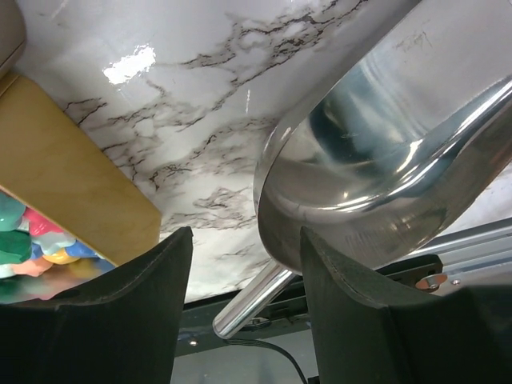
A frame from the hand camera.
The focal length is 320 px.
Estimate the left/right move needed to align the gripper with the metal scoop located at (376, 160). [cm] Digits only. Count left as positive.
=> -7.5
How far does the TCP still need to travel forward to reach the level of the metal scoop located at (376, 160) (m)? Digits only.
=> 0.051
